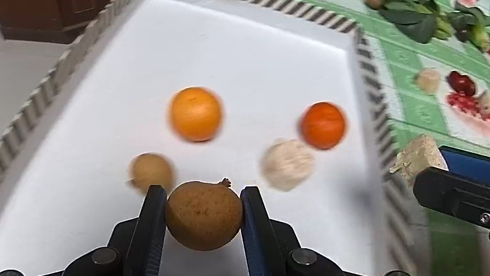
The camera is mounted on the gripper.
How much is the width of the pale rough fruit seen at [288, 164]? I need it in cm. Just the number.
3.5

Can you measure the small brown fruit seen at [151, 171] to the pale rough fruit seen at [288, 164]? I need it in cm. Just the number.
7.9

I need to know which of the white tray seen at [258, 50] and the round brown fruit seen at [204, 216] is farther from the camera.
white tray

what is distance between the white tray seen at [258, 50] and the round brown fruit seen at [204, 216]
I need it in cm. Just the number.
20.9

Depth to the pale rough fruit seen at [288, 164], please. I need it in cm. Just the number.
18.3

